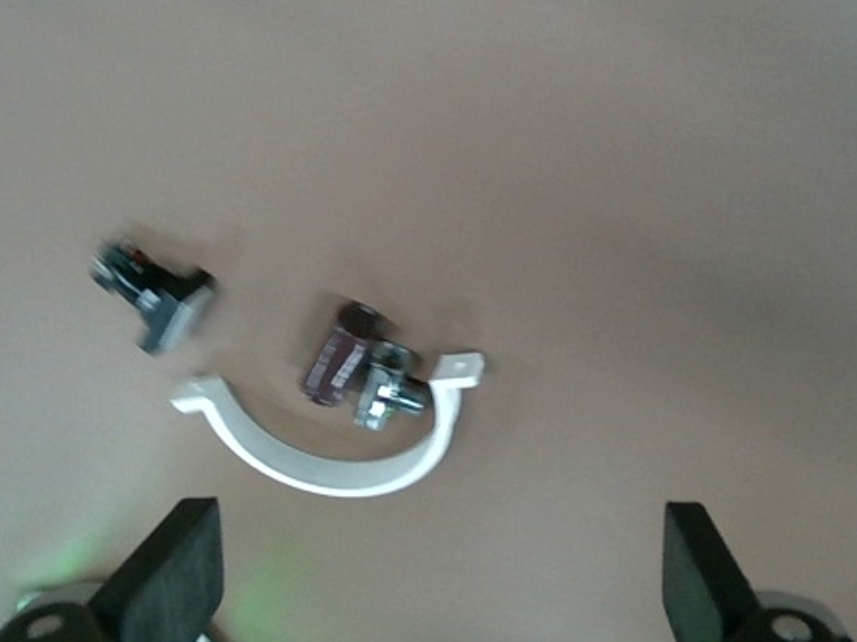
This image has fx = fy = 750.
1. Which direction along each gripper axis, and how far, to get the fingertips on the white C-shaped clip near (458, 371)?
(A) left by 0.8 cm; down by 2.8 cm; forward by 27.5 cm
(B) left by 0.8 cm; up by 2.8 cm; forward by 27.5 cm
A
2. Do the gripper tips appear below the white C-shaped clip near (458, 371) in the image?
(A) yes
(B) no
A
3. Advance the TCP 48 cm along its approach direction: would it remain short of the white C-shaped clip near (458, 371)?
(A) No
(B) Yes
A
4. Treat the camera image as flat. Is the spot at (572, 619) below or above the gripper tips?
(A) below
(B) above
A
